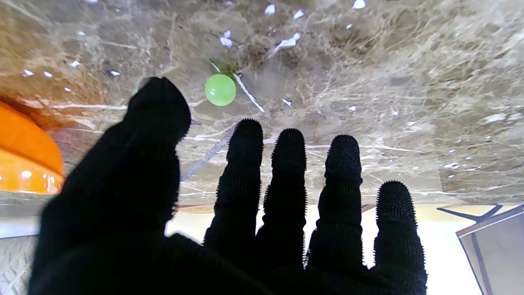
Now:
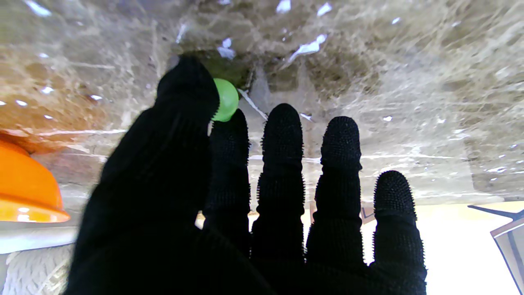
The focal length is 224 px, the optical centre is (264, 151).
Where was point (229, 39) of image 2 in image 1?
[229, 31]
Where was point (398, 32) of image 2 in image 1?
[351, 35]
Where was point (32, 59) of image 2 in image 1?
[71, 36]
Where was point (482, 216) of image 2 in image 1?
[449, 218]
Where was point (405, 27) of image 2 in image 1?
[356, 31]
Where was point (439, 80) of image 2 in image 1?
[387, 76]
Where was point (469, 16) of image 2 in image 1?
[400, 26]
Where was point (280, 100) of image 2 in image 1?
[266, 85]
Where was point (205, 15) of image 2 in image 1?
[213, 12]
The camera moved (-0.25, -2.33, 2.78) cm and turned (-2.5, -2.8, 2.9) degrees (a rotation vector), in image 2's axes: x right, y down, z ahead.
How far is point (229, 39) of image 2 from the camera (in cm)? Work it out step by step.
In image 1: (229, 31)
Lens distortion: small
Without the rotation = (229, 31) rotated by (2.5, 2.8, -2.9) degrees = (233, 21)
Disparity in y = 21 - 39 = -18 px
Pixels from centre = 21 - 151 = -130 px
Depth = (focal length × move down - pixels from centre × move ahead) / disparity = (224 × (-2.33) - (-130) × 2.78) / (-18) = (-521.92 - (-361.4)) / (-18) = -160.52 / (-18) = 8.9 cm
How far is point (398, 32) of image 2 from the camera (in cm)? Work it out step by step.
In image 1: (351, 35)
Lens distortion: small
Without the rotation = (351, 35) rotated by (2.5, 2.8, -2.9) degrees = (360, 15)
Disparity in x = 360 - 398 = -38 px
Pixels from centre = 360 - 264 = 96 px
Depth = (focal length × move right - pixels from centre × move ahead) / disparity = (224 × (-0.25) - 96 × 2.78) / (-38) = (-56 - 266.88) / (-38) = -322.88 / (-38) = 8.5 cm
